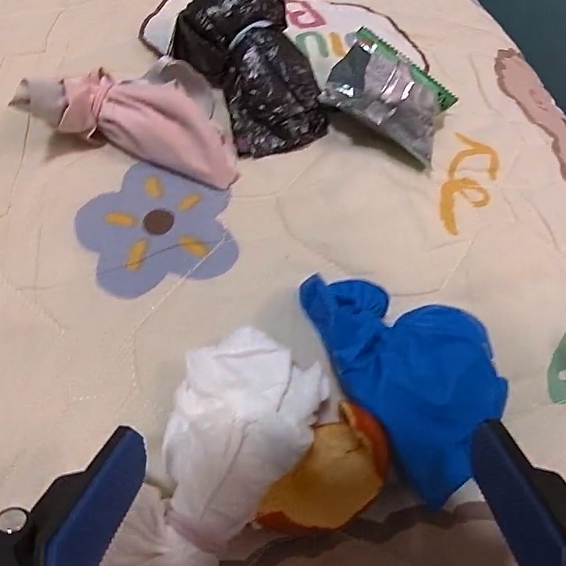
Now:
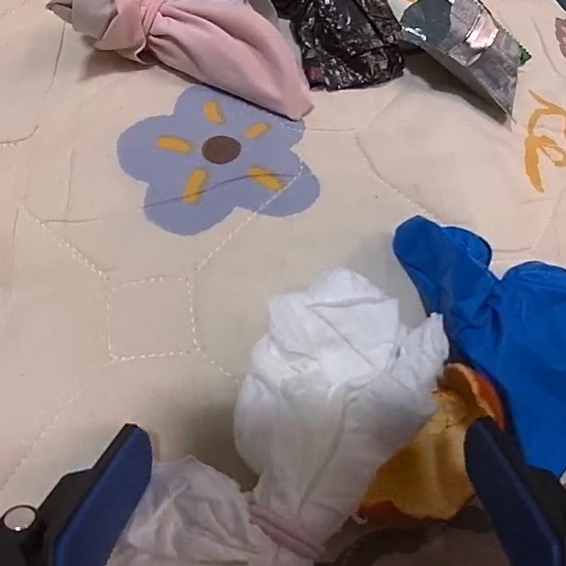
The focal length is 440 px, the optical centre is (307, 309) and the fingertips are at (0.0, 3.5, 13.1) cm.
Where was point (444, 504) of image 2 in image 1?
[334, 516]
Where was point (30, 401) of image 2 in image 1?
[11, 432]
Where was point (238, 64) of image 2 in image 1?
[171, 144]
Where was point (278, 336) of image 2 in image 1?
[193, 381]
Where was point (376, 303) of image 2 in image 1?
[270, 353]
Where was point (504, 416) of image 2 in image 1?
[385, 445]
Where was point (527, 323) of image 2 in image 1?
[412, 363]
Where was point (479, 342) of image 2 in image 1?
[361, 382]
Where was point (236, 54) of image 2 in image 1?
[169, 135]
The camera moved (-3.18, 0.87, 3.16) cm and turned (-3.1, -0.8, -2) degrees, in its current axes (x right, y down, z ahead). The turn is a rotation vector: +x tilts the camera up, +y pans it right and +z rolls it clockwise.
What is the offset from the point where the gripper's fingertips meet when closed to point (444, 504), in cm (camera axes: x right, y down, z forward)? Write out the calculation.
Same point in image 1: (334, 516)
Lens distortion: too large to triangulate
Depth ≈ 11.6 cm
Right of the camera ≈ 4.0 cm
Down from the camera ≈ 5.7 cm
From the fingertips = (right, down, depth) - fingertips = (4.0, 5.7, 11.6) - (0.0, 3.5, 13.1) = (4.0, 2.2, -1.5) cm
Between the fingers? maybe
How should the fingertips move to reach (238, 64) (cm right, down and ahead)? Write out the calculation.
Same point in image 1: (171, 144)
Lens distortion: too large to triangulate
Depth ≈ 16.1 cm
Right of the camera ≈ -2.9 cm
Down from the camera ≈ -10.2 cm
From the fingertips = (right, down, depth) - fingertips = (-2.9, -10.2, 16.1) - (0.0, 3.5, 13.1) = (-2.9, -13.7, 3.0) cm
Between the fingers? no
